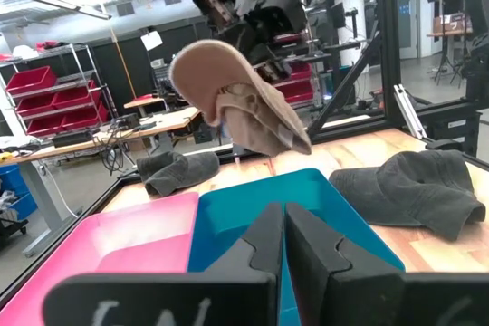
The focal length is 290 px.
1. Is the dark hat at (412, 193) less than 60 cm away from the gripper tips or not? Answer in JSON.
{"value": true}
